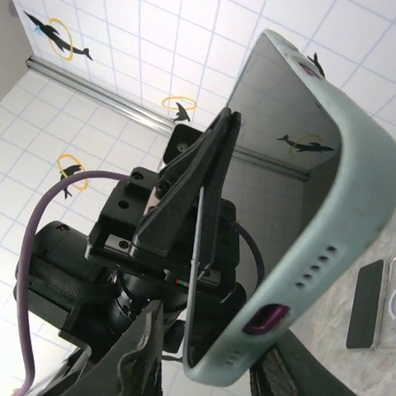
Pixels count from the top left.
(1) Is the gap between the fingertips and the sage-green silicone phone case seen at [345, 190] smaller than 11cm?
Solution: Yes.
